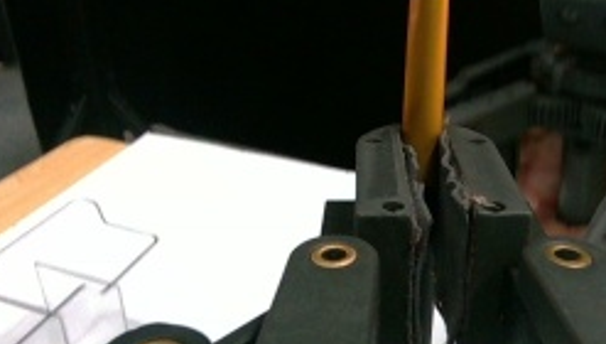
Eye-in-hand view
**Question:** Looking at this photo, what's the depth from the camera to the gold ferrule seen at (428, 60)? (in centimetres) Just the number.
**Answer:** 8.6

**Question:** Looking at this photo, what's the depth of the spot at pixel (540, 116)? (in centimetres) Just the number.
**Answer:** 22.5

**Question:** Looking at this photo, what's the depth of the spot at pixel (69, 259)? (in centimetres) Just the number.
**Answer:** 36.4

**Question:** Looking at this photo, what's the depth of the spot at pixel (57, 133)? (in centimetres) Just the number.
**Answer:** 156.2

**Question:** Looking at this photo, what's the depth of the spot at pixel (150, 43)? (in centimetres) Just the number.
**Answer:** 153.8

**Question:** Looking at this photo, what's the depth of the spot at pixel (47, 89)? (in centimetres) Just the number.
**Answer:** 152.3

